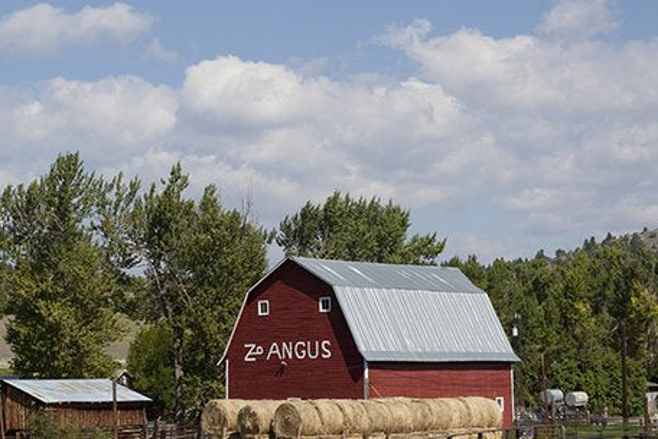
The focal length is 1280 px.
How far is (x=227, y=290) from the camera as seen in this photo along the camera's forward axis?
212ft

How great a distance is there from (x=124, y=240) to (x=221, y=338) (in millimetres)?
7809

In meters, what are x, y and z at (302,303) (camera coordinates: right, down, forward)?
(-1.07, 3.32, 50.20)

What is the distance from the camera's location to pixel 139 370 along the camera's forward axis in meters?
66.8

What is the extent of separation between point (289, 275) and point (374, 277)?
13.5 feet

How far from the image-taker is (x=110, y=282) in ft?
213

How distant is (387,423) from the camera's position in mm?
44541

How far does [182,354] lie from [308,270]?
709 inches

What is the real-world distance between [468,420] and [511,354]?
6868mm

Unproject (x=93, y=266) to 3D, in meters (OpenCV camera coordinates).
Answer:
(-12.08, 2.40, 64.64)

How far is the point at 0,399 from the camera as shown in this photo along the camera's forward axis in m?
48.8

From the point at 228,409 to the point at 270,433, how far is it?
6.37 feet

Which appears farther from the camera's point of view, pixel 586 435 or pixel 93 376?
pixel 93 376

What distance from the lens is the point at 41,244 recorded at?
6655cm

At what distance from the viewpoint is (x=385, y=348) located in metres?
49.2

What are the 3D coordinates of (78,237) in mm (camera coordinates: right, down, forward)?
(-13145, 945, 66268)

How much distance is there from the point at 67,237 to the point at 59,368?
7.22m

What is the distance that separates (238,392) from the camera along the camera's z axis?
51736 millimetres

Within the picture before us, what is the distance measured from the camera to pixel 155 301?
6634 centimetres

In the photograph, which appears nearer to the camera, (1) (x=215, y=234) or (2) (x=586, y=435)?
(2) (x=586, y=435)
